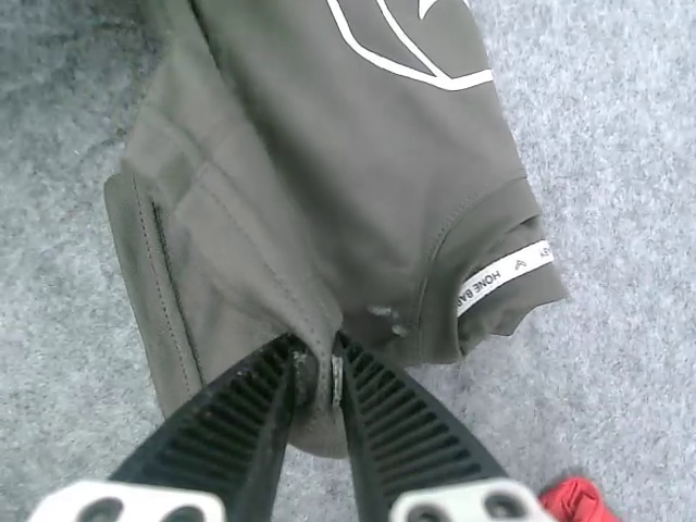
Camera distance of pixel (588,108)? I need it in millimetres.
About 263mm
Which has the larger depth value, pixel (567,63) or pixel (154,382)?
Pixel (567,63)
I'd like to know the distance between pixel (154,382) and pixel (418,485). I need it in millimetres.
About 146mm
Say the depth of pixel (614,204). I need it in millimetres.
About 275mm
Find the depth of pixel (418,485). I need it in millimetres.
About 83mm
